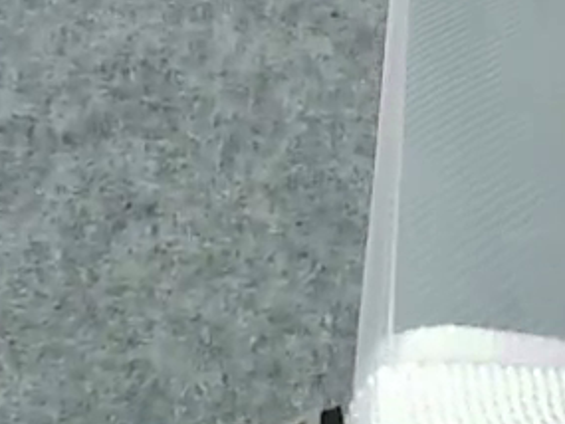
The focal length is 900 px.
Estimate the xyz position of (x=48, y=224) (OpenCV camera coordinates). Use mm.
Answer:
(-57, 4, 231)

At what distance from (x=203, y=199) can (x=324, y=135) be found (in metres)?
0.035

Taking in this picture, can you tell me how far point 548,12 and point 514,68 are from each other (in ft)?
0.063

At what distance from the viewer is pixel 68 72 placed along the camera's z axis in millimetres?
243

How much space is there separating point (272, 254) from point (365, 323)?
30 millimetres

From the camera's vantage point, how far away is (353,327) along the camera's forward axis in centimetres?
22.2

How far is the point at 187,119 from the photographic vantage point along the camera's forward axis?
0.239 metres

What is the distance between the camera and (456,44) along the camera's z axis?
0.766 feet

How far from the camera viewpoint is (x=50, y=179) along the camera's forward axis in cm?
23.4

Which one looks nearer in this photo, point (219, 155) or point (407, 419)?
point (407, 419)

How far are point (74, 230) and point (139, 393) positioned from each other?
1.72 inches

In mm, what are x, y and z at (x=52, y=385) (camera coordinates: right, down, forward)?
(-54, 41, 219)

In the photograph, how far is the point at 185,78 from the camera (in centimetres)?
24.2

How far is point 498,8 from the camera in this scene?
0.774 feet

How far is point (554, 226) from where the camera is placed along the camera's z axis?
22.2 cm

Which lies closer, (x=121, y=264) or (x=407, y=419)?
(x=407, y=419)

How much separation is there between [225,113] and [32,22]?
0.179ft

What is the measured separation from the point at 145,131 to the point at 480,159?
0.086m

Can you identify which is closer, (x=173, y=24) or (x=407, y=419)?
(x=407, y=419)

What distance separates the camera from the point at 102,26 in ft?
0.809

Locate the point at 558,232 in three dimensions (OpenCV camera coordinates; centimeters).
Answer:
(6.9, 0.5, 22.2)
